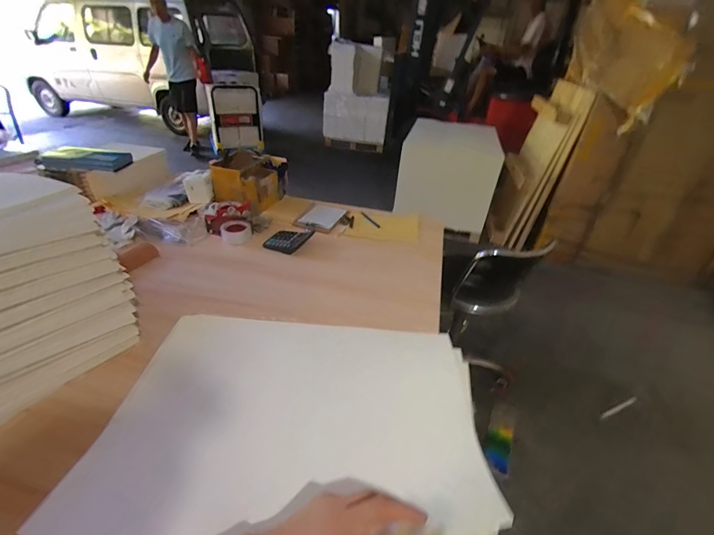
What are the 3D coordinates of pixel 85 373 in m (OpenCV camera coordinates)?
(-0.528, 0.206, 0.665)

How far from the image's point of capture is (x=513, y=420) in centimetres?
159.8

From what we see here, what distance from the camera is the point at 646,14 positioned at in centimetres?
183.4

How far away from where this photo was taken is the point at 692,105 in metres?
1.962

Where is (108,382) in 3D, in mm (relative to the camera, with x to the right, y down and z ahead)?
(-501, 233, 689)

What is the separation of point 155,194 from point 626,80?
2.446 metres

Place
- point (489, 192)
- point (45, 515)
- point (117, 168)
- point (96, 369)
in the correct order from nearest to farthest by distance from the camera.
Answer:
point (45, 515) → point (96, 369) → point (117, 168) → point (489, 192)

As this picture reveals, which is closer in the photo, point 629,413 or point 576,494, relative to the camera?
point 576,494

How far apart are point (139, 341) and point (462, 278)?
937 mm

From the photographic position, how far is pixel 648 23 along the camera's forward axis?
1853 millimetres

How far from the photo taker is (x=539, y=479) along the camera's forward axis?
1404 millimetres

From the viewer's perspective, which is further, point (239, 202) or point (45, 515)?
point (239, 202)

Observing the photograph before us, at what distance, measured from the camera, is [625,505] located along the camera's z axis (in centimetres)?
130.1

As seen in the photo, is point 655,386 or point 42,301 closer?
point 42,301

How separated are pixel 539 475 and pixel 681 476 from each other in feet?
1.700

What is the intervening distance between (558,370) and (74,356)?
77.19 inches

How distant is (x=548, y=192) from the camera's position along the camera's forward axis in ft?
8.130

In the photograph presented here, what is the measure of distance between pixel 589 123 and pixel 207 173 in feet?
7.421

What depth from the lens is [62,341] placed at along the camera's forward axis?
0.633m

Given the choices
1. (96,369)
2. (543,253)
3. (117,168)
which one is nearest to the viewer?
(96,369)

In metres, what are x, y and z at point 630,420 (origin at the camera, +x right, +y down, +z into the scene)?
(1.216, 0.680, 1.520)

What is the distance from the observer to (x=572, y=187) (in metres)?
2.340

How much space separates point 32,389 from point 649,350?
2.512m
